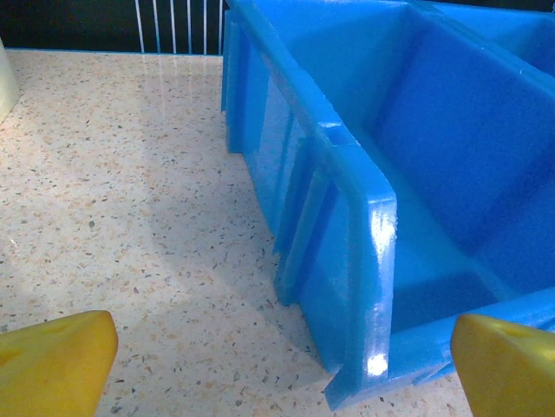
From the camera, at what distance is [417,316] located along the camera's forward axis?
19.7 cm

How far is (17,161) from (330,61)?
0.246m

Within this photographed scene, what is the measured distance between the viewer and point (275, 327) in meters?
0.182

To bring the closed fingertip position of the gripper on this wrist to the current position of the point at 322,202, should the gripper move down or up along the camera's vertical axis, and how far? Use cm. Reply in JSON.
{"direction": "up", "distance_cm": 3.6}

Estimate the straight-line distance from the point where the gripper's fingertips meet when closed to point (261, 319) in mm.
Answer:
95

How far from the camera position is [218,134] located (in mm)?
293

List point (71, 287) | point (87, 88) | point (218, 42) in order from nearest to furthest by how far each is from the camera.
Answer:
1. point (71, 287)
2. point (87, 88)
3. point (218, 42)

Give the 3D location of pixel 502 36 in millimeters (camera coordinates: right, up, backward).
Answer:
(205, 156, -304)

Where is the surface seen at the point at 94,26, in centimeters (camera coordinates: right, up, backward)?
(-20.5, 20.4, -37.5)

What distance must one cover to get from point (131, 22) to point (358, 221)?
1.319ft

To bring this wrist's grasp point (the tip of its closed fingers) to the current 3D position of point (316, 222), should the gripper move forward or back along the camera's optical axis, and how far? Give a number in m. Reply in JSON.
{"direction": "forward", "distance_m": 0.040}

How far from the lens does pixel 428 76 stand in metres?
0.247

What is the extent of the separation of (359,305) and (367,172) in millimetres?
42

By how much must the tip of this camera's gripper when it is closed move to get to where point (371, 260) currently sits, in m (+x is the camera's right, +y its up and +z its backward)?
(0.027, 0.019, -0.008)

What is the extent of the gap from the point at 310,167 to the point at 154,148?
7.04 inches

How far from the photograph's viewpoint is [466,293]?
213 mm

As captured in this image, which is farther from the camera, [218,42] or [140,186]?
[218,42]

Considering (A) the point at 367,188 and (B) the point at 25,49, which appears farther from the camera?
(B) the point at 25,49

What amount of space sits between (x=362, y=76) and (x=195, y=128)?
5.97 inches

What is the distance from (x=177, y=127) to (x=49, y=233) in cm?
13.4

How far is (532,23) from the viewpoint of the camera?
0.303 meters

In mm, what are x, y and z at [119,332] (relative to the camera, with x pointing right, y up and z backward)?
(-79, -62, -167)

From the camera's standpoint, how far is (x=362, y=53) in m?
0.276

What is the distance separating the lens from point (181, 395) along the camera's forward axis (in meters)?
0.153

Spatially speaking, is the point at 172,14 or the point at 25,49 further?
the point at 172,14

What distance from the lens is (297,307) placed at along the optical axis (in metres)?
0.192

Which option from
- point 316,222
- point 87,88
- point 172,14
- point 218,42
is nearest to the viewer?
point 316,222
